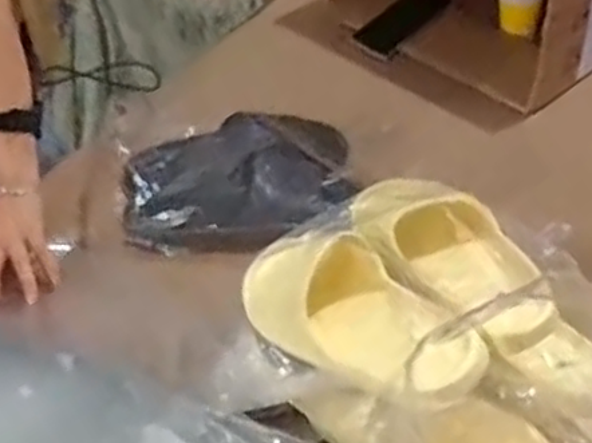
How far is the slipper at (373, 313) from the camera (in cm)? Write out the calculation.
Edges: (272, 244), (460, 397)
Actual size parallel to the image plane ≈ 19.5 cm
Size in the image = sqrt((460 - 272)^2 + (397 - 244)^2) = 242 px
Focal length ≈ 870 px
Depth = focal length * actual size / size in the image = 870 * 19.5 / 242 = 70.1 cm
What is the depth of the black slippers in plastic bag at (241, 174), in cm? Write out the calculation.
Edges: (124, 230), (346, 142)
Actual size parallel to the image plane ≈ 28.1 cm
Size in the image = sqrt((346 - 124)^2 + (230 - 142)^2) = 239 px
Depth = focal length * actual size / size in the image = 870 * 28.1 / 239 = 102.3 cm
